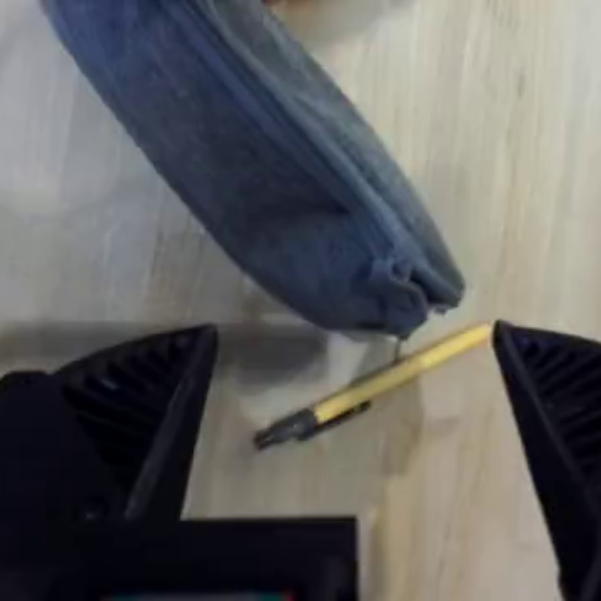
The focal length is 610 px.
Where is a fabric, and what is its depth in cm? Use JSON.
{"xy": [261, 144], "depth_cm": 23.2}
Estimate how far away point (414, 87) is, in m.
0.342
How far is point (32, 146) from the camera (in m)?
0.280
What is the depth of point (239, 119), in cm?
22.8
